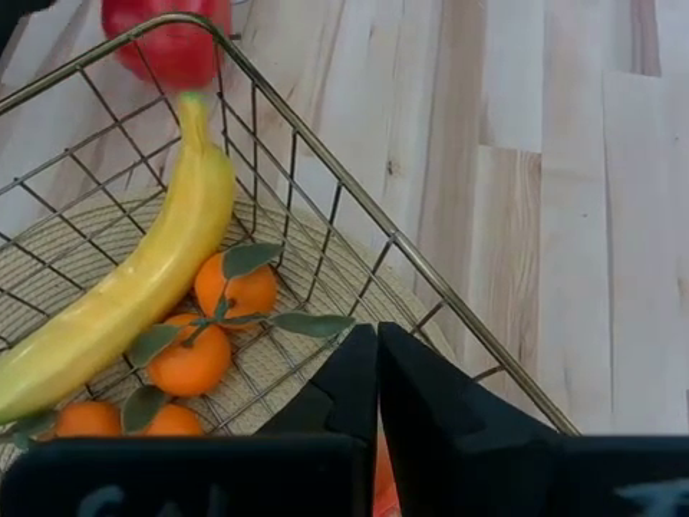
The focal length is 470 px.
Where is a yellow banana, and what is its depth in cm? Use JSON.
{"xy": [76, 345], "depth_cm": 22.8}
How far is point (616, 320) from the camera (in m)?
0.282
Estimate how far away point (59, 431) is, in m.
0.222
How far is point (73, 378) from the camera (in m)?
0.226
